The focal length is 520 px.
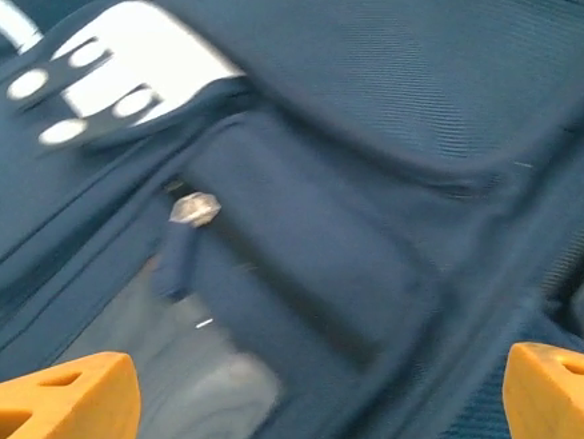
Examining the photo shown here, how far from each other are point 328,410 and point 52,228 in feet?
0.45

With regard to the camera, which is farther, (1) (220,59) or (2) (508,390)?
(1) (220,59)

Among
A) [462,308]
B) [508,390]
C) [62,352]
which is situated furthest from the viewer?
[62,352]

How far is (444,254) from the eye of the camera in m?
0.17

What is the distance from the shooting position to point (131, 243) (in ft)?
0.70

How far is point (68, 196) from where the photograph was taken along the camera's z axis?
0.22 metres

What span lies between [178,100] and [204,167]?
3.7 centimetres

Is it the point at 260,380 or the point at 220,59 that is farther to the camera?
the point at 220,59

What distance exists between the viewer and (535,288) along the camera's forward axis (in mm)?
165

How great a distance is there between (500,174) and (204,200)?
11.0 cm

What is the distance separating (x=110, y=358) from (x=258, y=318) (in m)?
0.10

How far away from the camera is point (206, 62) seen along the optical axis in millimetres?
239

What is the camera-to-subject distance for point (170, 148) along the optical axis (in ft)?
0.73

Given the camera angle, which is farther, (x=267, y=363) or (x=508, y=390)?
(x=267, y=363)

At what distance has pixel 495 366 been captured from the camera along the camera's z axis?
16.0cm

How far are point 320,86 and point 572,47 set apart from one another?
0.316 ft

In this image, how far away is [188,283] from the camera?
0.20 meters

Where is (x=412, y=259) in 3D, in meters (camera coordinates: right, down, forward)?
(0.040, 0.013, 0.174)

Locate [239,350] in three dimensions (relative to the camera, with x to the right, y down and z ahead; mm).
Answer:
(-18, 45, 185)

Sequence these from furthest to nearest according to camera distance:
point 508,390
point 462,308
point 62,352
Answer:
point 62,352, point 462,308, point 508,390

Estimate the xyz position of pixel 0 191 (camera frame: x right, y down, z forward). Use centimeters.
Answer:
(-13.2, -1.3, 23.9)

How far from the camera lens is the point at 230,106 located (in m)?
0.23

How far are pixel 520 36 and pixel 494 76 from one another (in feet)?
0.07
